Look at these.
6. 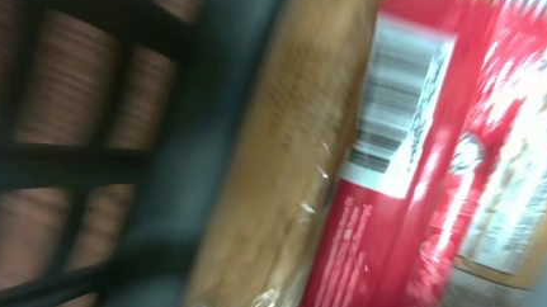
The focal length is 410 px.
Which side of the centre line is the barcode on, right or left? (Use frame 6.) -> Right.
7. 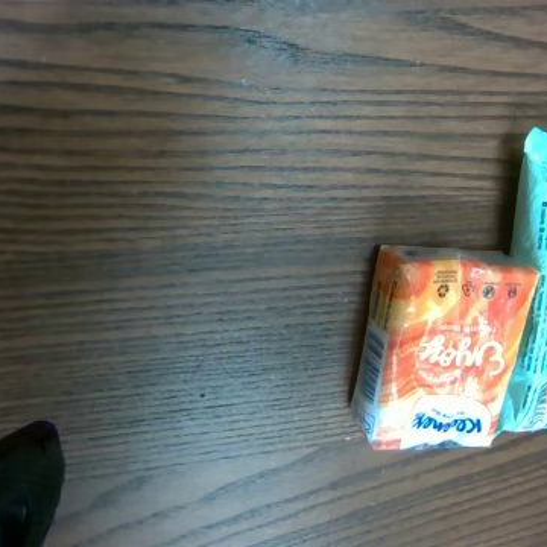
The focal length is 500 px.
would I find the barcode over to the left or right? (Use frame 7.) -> Right.
